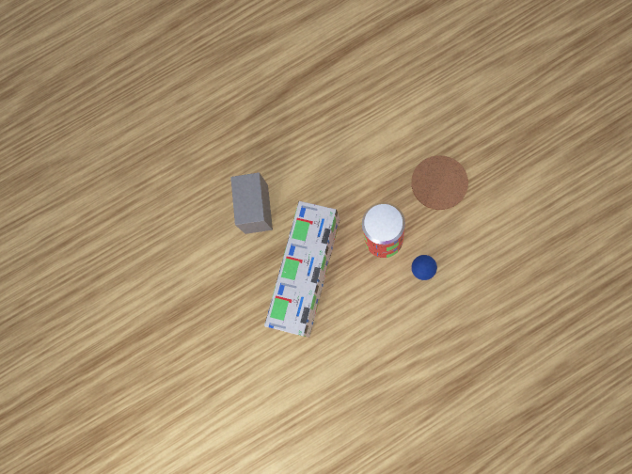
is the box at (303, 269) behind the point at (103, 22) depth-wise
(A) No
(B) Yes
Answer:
A
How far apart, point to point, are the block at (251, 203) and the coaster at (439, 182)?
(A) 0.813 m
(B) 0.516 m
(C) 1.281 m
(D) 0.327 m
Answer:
D
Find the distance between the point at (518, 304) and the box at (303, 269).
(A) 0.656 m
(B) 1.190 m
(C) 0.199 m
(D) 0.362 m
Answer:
D
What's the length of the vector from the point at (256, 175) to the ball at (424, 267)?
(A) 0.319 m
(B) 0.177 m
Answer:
A
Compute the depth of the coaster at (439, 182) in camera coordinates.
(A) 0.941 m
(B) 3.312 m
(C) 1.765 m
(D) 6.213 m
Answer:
A
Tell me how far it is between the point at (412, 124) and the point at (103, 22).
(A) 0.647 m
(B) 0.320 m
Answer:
A
